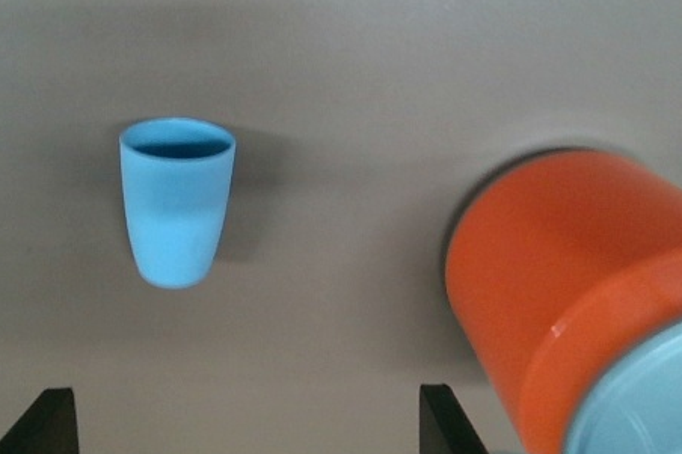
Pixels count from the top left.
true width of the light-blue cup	7.0 cm.
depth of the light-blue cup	37.8 cm.
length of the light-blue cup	12.3 cm.
